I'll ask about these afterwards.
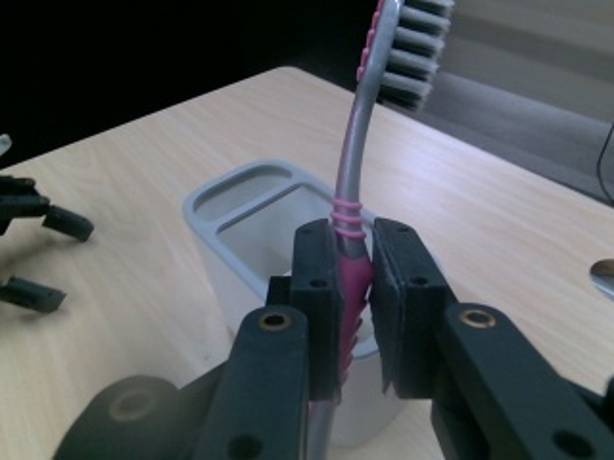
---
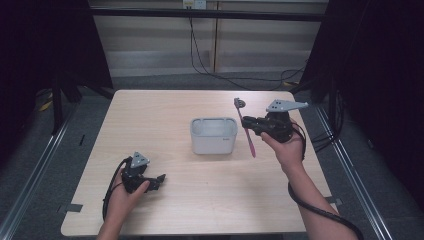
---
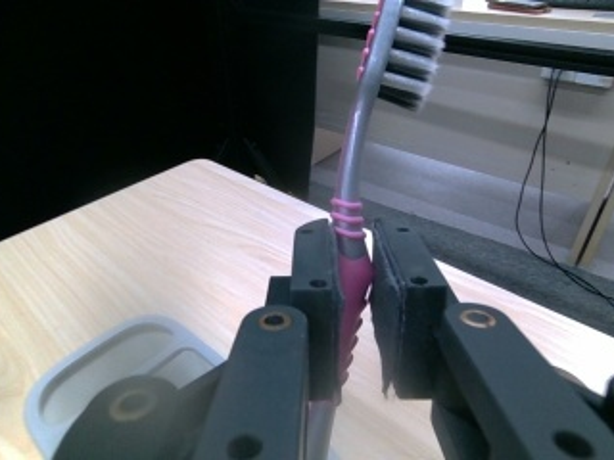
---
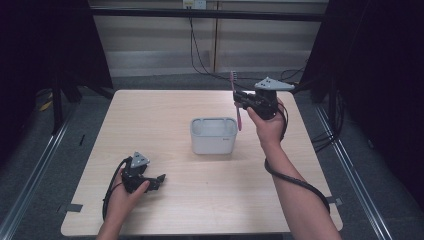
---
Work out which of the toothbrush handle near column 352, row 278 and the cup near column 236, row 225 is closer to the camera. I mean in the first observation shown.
toothbrush handle
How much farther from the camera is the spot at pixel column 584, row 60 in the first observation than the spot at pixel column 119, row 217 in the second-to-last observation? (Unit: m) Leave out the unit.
0.673
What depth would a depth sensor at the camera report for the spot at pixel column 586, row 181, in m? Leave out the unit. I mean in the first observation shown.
1.436
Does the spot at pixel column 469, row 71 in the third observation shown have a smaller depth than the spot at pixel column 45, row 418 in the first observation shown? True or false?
False
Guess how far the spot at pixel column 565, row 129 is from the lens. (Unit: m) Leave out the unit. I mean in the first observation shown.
1.438
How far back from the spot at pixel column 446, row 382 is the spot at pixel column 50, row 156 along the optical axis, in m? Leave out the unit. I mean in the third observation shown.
0.842
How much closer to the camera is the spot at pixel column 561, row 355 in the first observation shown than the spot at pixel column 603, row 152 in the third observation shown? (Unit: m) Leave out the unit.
0.868
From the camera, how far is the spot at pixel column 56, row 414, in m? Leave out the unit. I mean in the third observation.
0.196
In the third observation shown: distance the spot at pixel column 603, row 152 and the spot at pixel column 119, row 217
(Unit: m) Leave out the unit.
1.253
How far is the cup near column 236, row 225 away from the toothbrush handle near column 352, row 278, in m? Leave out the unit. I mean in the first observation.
0.157
